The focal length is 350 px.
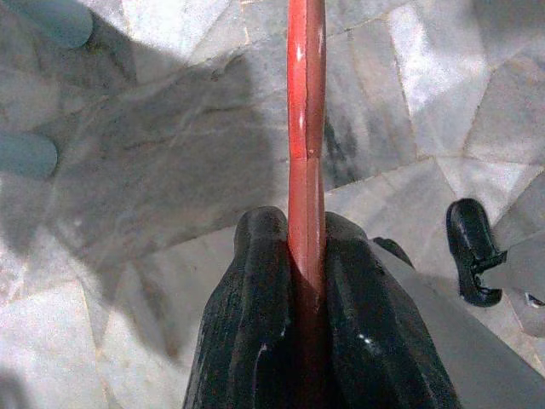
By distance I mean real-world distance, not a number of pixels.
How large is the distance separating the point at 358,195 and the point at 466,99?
252 mm

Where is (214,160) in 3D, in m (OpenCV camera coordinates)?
(-0.114, -0.079, 0.643)

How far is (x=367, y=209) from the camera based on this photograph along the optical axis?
2.054 feet

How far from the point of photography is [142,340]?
67.6 cm

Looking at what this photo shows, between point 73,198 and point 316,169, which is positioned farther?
point 73,198

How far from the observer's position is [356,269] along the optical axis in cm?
6.5

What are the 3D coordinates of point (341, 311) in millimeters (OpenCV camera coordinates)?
(11, 19, 60)

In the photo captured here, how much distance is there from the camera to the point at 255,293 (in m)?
0.063

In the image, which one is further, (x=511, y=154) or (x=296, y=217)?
(x=511, y=154)

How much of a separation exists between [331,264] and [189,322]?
66.0 cm

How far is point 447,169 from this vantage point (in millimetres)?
613

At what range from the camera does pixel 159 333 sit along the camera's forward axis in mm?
671

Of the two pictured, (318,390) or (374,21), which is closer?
(318,390)

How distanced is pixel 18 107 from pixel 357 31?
0.650 metres

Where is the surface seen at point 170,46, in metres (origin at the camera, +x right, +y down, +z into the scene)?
(-0.192, -0.288, 0.632)

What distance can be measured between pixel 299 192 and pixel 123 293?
69.0 cm

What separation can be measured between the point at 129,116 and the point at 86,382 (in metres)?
0.534

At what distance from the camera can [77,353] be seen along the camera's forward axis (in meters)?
0.688

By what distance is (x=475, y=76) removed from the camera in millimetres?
604

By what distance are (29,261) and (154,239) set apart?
0.850 ft

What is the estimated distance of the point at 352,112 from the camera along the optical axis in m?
0.620
